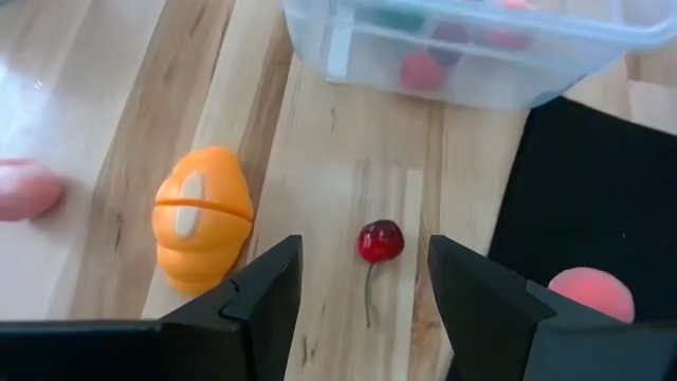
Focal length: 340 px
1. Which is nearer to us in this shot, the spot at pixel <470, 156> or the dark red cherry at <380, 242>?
dark red cherry at <380, 242>
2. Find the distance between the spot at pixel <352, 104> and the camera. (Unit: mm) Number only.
206
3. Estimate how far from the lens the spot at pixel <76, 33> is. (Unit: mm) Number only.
206
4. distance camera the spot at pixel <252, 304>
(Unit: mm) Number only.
62
